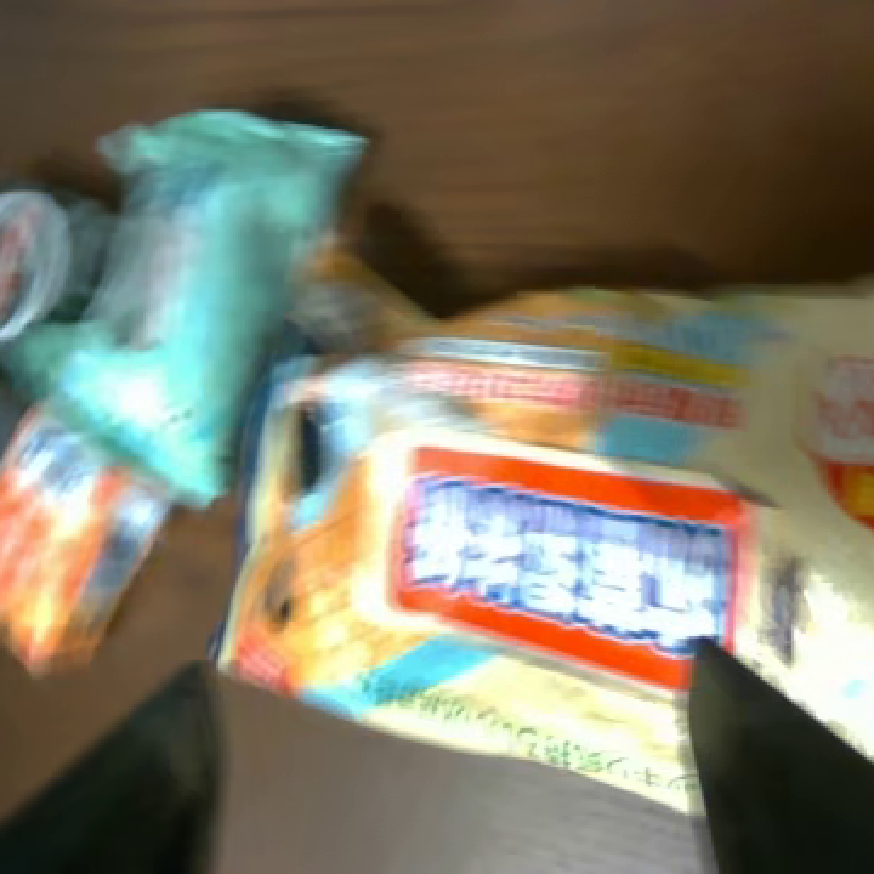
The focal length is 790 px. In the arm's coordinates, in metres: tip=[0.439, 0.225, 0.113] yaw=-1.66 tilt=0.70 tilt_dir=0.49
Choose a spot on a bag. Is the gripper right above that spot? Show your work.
Bag: at (632, 559)
Where the gripper would land: (589, 650)
Error right in the image ≈ 0.010 m
Error up in the image ≈ 0.019 m
Image right, in the arm's axes = (cos(yaw), sin(yaw)) = (cos(-1.66), sin(-1.66)) = (-0.089, -0.996)
Image up, in the arm's axes = (-sin(yaw), cos(yaw)) = (0.996, -0.089)
Move = error right × image right + error up × image up = 0.010 × (-0.089, -0.996) + 0.019 × (0.996, -0.089) = (0.018, -0.012) m
New position = tip + move = (0.439, 0.225) + (0.018, -0.012) = (0.457, 0.213) m
Length of the move = √(0.018² + (-0.012)²) = 0.022 m
Lined up (within 0.02 m)? 0.022 ≥ 0.02, so no
